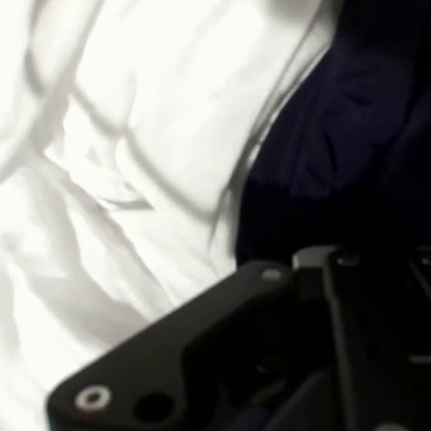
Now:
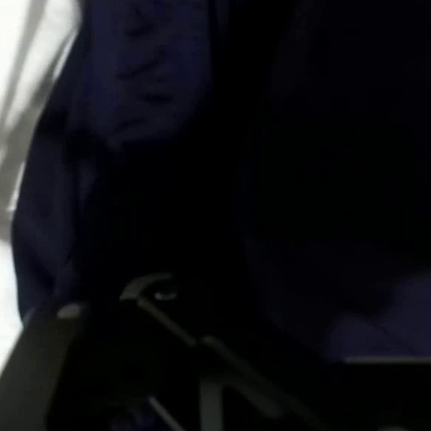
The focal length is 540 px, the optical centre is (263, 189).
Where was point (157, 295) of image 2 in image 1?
on the gripper
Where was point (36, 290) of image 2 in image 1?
[251, 238]
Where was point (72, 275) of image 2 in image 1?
[289, 225]
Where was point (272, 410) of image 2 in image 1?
on the gripper
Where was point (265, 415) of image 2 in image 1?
on the gripper
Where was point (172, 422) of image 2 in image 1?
on the gripper
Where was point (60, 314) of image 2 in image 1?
on the gripper
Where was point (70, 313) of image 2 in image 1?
on the gripper
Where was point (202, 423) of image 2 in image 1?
on the gripper
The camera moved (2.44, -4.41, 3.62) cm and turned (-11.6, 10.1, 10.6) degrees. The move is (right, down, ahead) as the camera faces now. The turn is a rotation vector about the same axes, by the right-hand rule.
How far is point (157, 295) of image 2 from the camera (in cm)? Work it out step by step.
Same point in image 1: it moves with the camera, so can't triangulate
Depth by eye ≈ 11.4 cm
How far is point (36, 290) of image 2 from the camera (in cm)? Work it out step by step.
Same point in image 1: (251, 238)
Lens distortion: small
With the camera's turn undone = (251, 238) rotated by (11.6, -10.1, -10.6) degrees = (154, 139)
Disparity in y = 139 − 290 = -151 px
Pixels from centre = 139 − 189 = -50 px
Depth = (focal length × move down − pixels from centre × move ahead) ÷ disparity = (540 × (-4.41) − (-50) × 3.62) ÷ (-151) = (-2381.4 − (-181)) ÷ (-151) = -2200.4 ÷ (-151) = 14.6 cm
